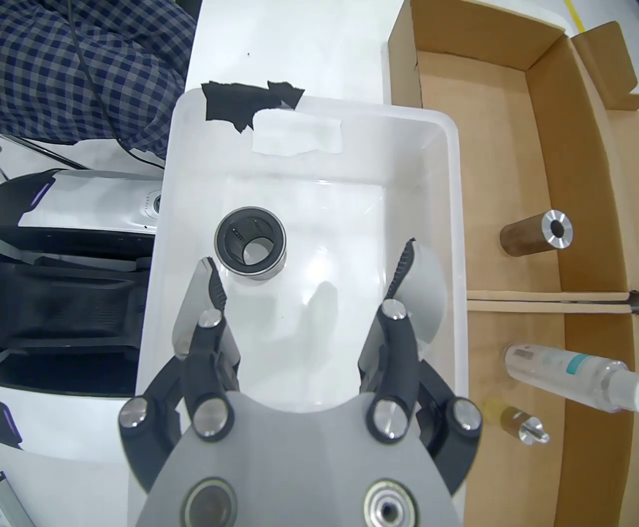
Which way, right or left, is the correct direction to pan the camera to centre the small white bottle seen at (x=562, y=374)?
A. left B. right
B
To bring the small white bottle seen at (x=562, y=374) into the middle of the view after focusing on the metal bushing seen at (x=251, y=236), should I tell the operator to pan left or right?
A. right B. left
A
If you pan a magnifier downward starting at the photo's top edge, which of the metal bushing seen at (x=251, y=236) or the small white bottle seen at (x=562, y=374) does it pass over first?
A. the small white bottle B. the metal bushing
B
